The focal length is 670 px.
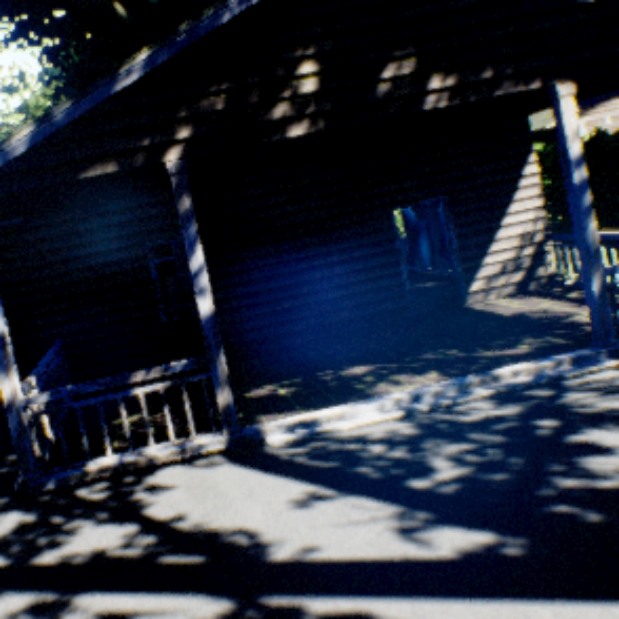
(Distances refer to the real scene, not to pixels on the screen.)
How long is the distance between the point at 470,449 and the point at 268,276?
6813mm

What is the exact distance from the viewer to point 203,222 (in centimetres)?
1291

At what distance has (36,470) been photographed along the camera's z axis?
786 centimetres

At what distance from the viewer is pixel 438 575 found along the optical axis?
5174mm

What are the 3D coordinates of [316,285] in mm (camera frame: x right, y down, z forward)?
(61, -523, 13628)

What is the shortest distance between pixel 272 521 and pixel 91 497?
8.00ft

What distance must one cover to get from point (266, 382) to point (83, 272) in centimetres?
433

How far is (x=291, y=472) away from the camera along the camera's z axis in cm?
742

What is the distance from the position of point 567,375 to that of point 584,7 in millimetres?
4623

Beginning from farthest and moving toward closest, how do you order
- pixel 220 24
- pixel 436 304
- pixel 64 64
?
pixel 64 64 > pixel 436 304 > pixel 220 24

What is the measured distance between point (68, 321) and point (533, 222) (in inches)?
378

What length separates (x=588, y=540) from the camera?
540 cm

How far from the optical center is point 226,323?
13246mm

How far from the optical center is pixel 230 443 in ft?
27.1

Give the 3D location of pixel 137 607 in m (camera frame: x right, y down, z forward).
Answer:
(-1.35, 2.29, 5.23)

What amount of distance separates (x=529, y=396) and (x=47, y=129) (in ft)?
21.1

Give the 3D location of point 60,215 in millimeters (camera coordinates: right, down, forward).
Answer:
(-4791, -1802, 12196)

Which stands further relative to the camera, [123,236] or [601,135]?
[601,135]

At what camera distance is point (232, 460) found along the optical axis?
26.4ft

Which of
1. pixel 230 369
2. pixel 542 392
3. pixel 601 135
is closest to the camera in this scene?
pixel 542 392

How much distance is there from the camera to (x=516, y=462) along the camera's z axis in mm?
6887

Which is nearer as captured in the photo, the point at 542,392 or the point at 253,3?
the point at 253,3

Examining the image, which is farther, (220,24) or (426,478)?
(220,24)
